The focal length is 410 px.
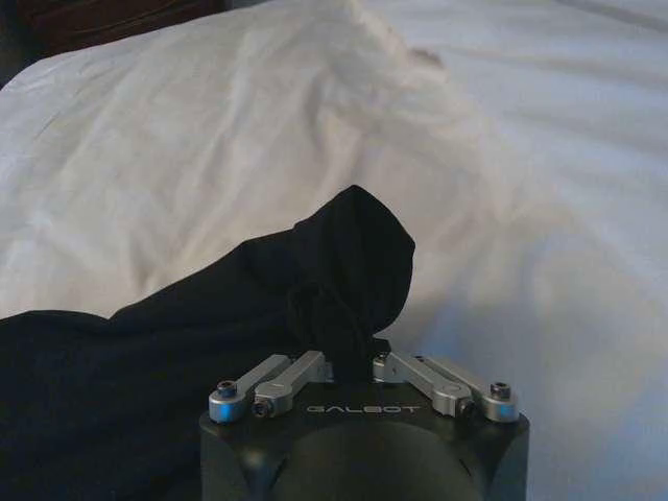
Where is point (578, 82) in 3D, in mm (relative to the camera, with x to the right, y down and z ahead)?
(212, -144, 343)

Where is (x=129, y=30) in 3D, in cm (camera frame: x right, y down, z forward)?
(-122.4, -136.9, 249.5)

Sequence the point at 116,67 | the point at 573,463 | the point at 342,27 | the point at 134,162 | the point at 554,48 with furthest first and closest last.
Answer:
the point at 116,67
the point at 342,27
the point at 134,162
the point at 554,48
the point at 573,463

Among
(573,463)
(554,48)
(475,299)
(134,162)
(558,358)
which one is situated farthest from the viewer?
(134,162)

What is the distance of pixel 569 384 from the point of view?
0.237 metres

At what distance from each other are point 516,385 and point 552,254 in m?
0.114

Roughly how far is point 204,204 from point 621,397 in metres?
0.415

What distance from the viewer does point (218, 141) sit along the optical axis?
22.04 inches

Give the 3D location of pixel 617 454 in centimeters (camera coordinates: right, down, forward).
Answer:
(14.8, 10.4, 20.8)

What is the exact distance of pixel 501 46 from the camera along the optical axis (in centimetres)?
44.0

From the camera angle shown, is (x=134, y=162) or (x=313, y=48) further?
(x=313, y=48)

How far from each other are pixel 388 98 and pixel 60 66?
43.37 inches

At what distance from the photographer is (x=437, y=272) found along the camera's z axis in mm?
311

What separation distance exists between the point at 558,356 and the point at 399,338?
0.099 metres

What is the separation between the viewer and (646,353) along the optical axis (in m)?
0.235

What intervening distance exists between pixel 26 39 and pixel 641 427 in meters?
3.531

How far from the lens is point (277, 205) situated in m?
0.432

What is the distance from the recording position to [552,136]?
0.330 meters

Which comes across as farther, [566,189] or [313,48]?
[313,48]

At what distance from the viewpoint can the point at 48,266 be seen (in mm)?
452

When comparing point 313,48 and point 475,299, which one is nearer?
point 475,299

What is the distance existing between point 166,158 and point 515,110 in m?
0.440

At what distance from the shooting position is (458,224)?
0.362 metres
